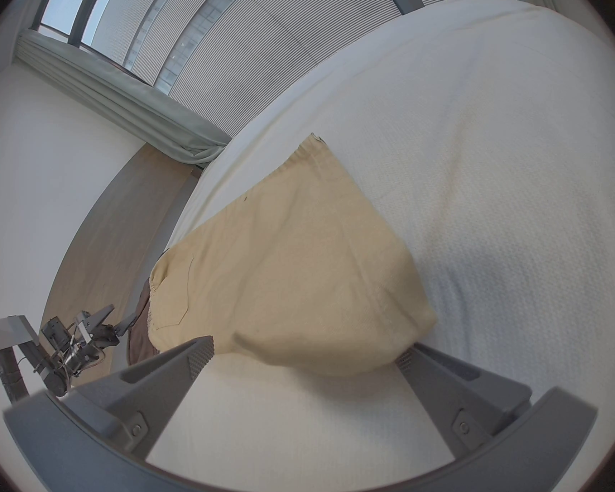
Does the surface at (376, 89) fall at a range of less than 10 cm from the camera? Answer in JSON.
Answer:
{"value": false}
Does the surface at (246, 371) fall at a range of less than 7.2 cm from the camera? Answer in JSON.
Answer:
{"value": false}
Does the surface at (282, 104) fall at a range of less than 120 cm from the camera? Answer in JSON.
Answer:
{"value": true}
